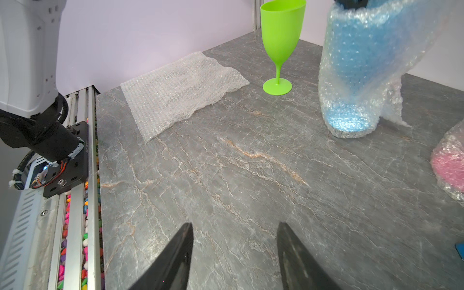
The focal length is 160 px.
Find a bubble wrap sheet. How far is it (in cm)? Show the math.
Pixel: (166, 94)
Endpoints: (132, 114), (219, 64)
Size in pixels = sqrt((219 - 132)^2 + (114 - 64)^2) = 100 px
Real size: about 30.6 cm
Distance = focal length * real size / size in pixels = 160 * 30.6 / 100 = 49.0 cm
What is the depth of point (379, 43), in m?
0.175
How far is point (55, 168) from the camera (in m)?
0.325
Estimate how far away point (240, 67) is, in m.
0.525
